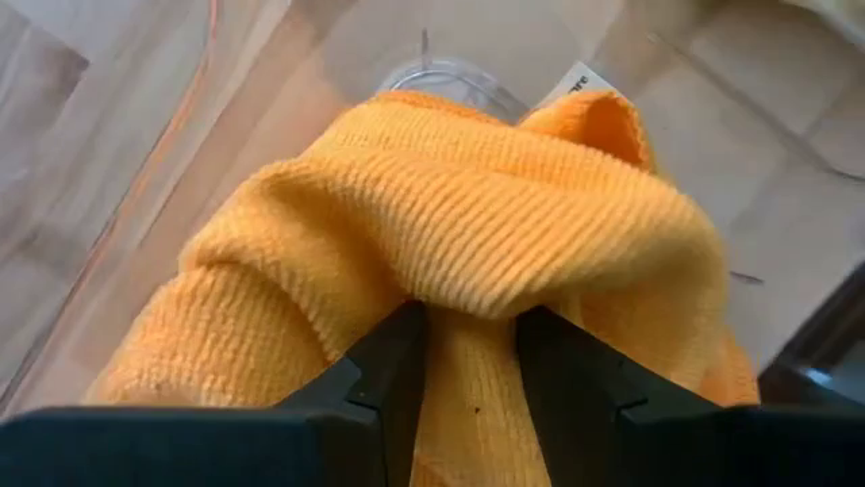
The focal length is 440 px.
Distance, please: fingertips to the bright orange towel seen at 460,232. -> roughly 0.036 m
